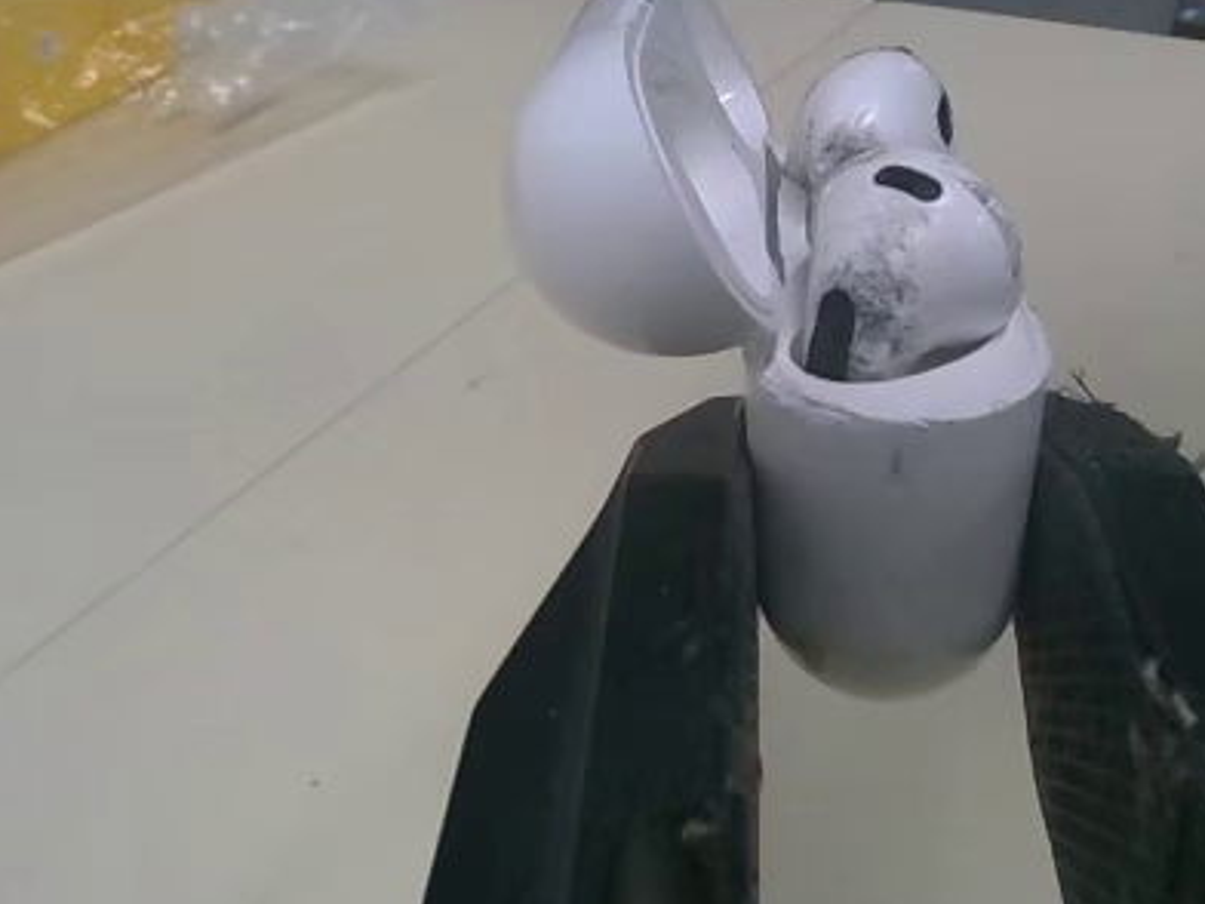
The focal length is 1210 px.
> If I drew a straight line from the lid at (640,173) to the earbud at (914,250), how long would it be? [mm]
18 mm
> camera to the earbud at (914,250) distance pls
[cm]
7 cm
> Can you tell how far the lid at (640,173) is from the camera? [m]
0.07 m
